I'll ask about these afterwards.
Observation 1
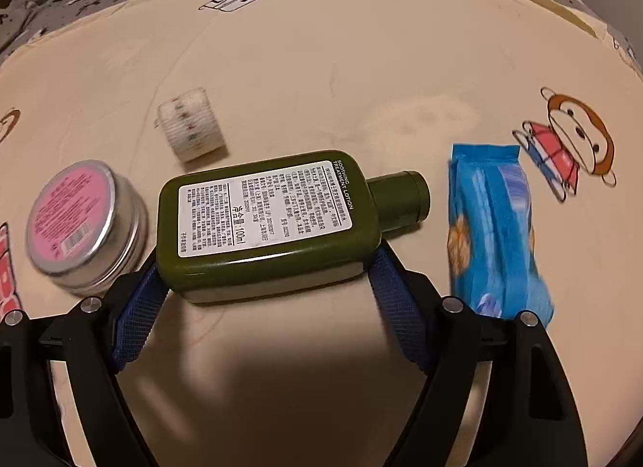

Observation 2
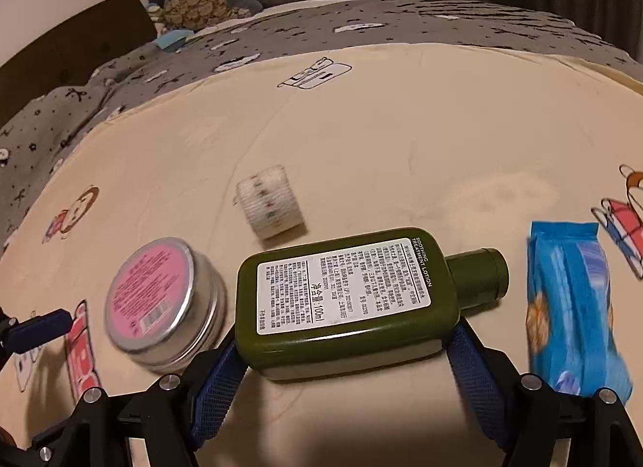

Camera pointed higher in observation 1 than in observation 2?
no
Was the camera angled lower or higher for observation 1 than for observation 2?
lower
